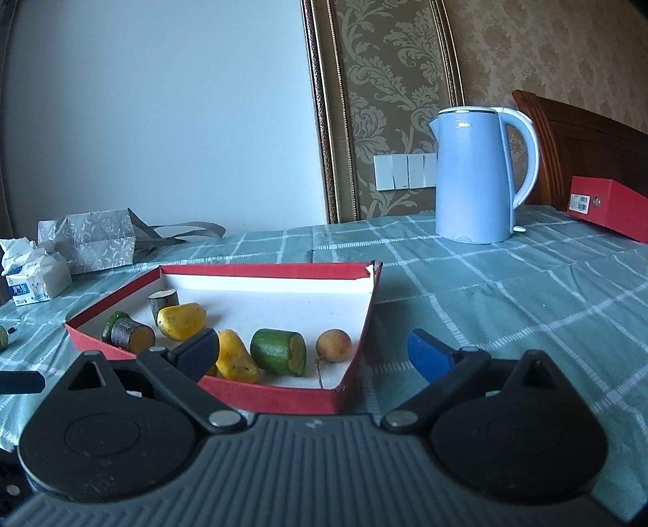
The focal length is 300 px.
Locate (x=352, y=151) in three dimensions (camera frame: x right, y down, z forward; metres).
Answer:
(0.098, -0.262, 0.707)

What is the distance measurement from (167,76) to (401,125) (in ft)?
2.173

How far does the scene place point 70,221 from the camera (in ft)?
1.656

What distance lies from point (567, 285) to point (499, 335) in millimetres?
156

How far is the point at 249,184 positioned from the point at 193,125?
23.4 centimetres

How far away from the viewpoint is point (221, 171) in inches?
30.00

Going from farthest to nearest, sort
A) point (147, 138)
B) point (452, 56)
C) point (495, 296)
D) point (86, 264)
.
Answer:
point (147, 138)
point (452, 56)
point (86, 264)
point (495, 296)

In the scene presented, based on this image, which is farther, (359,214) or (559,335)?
(359,214)

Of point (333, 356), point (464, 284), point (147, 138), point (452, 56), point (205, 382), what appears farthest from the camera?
point (147, 138)

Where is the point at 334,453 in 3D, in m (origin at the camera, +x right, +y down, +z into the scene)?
(0.004, 0.036, 0.047)

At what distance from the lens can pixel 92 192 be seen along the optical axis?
0.766m

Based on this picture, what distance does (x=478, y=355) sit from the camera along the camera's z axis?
0.265 ft

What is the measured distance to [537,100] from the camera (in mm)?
667

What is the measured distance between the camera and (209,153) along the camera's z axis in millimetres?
746

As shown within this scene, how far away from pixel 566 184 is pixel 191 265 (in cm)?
101.0

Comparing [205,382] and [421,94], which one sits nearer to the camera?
[205,382]

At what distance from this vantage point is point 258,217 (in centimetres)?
80.0

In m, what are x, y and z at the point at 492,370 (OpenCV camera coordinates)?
(0.056, 0.035, 0.077)

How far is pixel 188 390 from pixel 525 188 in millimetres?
551

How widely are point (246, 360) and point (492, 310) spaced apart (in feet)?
0.776

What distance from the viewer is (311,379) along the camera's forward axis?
0.212m

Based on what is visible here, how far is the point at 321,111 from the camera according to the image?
664 mm

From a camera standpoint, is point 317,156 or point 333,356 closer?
point 333,356
